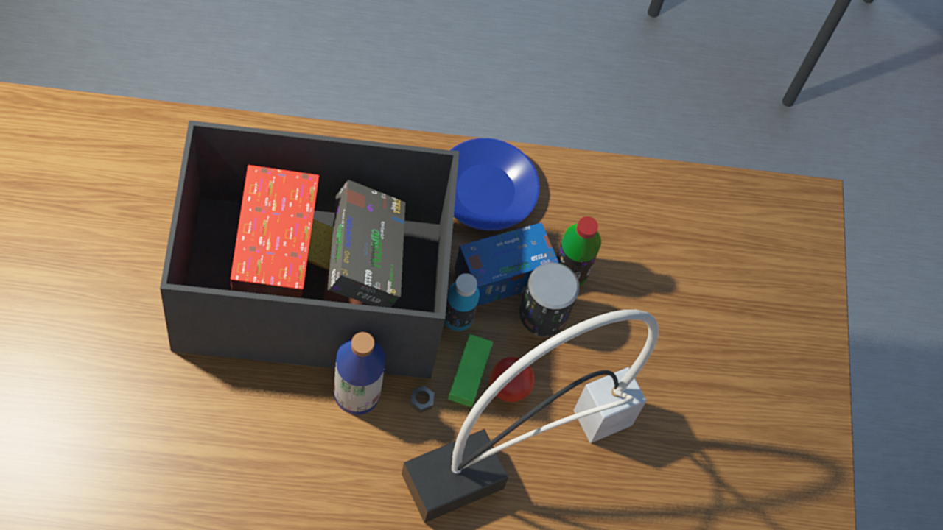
Query: Compare the depth of the plate seen at (493,184) and the spot at pixel (566,336); which is closer to the camera?
Result: the spot at pixel (566,336)
Query: Depth reading at the box seen at (505,261)? A rough figure will do.
Result: 8 ft
Query: Need depth of the bottle seen at (580,247) from the camera. A rough figure will do.
Result: 7 ft
Query: distance from camera to the spot at pixel (475,439)? A rough figure will do.
Result: 7 ft
Query: Say how far the spot at pixel (475,439) is from the bottle seen at (580,247). A rough figure will do.
Result: 1 ft
Query: Estimate depth: the spot at pixel (561,262). A rough figure will do.
Result: 8 ft
